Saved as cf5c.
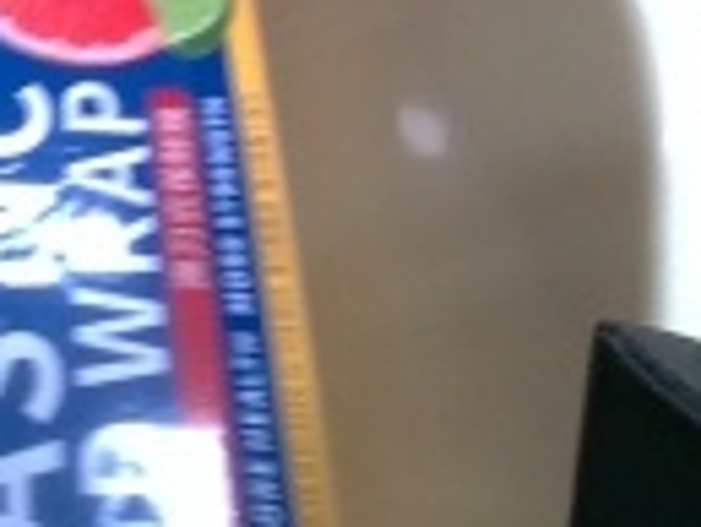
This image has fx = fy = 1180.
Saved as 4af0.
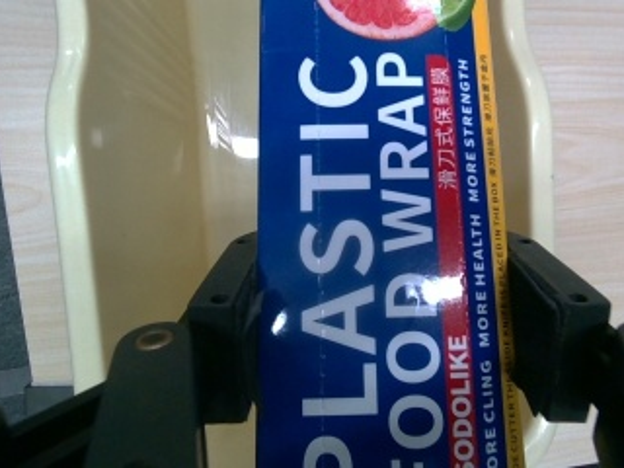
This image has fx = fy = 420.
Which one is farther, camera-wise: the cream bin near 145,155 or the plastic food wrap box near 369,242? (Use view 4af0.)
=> cream bin
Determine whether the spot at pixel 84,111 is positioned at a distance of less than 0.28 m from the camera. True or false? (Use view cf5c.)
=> True.
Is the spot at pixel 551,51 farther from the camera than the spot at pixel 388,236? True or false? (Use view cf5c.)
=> False.
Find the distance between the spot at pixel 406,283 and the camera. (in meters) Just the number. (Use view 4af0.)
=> 0.084
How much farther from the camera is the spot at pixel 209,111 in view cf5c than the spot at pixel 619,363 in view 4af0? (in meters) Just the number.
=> 0.086
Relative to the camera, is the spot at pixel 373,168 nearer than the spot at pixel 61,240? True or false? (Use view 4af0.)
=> True.
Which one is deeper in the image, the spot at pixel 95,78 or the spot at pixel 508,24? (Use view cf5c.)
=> spot at pixel 508,24
